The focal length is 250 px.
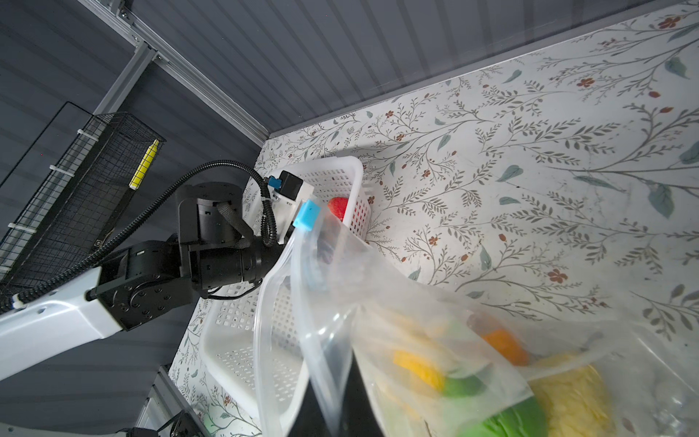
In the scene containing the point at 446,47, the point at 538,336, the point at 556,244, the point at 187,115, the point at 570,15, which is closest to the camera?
the point at 538,336

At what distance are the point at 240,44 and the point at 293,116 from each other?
23.5 centimetres

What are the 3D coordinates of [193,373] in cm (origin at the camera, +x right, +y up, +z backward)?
(-33.7, -35.5, -57.8)

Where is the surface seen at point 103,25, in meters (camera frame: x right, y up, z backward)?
(-0.558, 0.421, -0.588)

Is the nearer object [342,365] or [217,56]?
[342,365]

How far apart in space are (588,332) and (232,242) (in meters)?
0.376

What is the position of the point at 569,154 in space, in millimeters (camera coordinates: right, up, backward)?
(286, 67, -301)

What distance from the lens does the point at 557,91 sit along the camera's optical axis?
1.112ft

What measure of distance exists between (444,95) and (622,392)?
1.408 feet

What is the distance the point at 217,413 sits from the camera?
1.581 feet

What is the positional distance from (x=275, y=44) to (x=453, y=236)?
1.789ft

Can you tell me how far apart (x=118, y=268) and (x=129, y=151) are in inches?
18.78

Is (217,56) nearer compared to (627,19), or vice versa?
(627,19)

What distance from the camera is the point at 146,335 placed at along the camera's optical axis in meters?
0.657

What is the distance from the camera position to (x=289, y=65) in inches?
23.97

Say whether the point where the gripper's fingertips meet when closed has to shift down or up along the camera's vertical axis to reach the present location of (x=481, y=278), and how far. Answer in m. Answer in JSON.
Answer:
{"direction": "down", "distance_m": 0.027}

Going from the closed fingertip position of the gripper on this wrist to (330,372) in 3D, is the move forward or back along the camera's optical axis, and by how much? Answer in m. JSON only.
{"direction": "back", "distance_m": 0.020}

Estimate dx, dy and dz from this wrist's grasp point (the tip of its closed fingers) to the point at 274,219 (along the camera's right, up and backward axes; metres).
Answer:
(-0.083, 0.042, -0.240)

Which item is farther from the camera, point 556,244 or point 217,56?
point 217,56

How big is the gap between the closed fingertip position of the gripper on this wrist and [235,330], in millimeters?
429

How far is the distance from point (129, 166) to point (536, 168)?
816mm

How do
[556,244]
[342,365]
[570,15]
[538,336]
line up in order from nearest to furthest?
[342,365], [538,336], [556,244], [570,15]

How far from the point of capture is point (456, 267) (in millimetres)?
327

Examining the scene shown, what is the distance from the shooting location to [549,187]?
0.984ft

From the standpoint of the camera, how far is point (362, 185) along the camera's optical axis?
1.205ft

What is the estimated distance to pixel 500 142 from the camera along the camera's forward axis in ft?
1.179

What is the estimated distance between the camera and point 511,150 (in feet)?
1.130
